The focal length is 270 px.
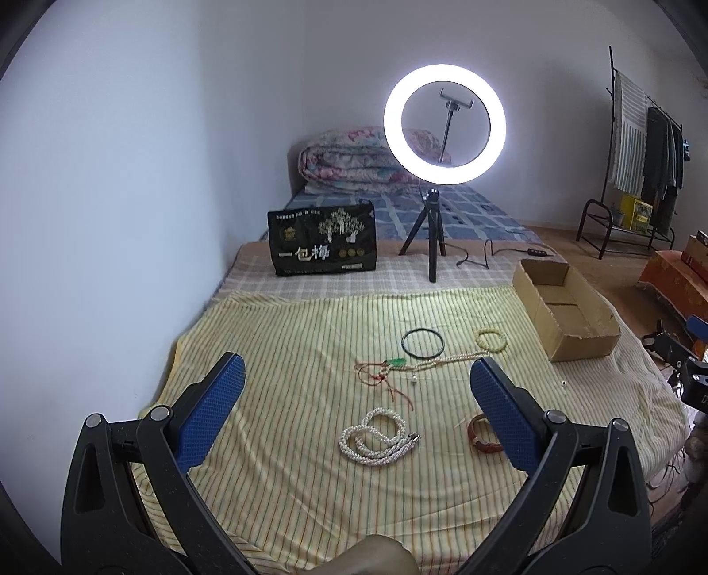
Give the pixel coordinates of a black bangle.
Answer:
(423, 343)

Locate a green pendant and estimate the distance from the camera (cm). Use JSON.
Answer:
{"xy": [398, 362], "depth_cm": 39.3}

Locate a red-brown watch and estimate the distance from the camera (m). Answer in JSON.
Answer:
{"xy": [481, 436], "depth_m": 0.278}

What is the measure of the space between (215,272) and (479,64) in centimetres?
193.1

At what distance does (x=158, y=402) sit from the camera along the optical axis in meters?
0.303

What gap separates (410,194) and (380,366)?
1067mm

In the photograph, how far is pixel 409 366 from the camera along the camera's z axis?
38.3cm

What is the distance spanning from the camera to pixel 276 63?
2.672 ft

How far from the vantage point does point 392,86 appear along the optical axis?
4.506 feet

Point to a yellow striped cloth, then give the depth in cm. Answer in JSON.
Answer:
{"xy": [288, 336], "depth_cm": 43.5}

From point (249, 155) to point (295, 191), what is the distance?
65.7cm

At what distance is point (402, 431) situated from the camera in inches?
11.61

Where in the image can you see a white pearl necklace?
[377, 436]

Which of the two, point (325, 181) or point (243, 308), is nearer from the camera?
point (243, 308)

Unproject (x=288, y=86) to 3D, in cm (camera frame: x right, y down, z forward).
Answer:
(-31.7, -92.5, 104.1)

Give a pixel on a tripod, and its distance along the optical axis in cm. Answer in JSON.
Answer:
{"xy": [436, 230], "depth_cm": 58.7}

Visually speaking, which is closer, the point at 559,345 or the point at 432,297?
the point at 559,345

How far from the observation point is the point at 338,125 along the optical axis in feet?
4.986

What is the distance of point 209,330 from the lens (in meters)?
0.436

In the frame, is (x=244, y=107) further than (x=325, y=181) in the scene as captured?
No

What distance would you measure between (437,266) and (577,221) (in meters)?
2.165

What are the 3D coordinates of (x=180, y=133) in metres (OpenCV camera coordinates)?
(-0.320, -0.269, 0.373)

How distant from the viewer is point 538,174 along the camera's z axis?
5.356 feet
